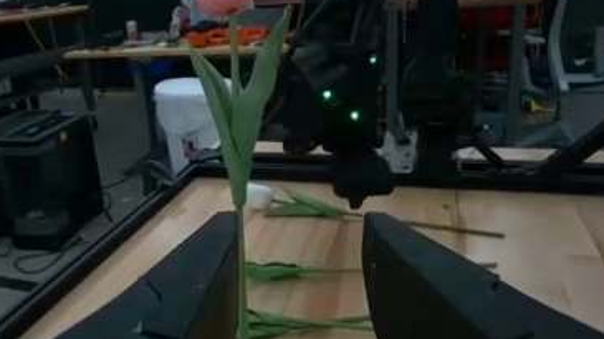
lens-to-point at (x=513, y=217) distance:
68 cm
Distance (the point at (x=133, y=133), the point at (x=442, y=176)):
334 cm
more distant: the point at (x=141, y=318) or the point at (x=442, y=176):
the point at (x=442, y=176)
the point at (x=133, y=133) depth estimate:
378 cm
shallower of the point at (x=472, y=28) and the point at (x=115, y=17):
the point at (x=472, y=28)
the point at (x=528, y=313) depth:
7 cm
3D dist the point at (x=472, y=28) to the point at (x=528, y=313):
342 cm
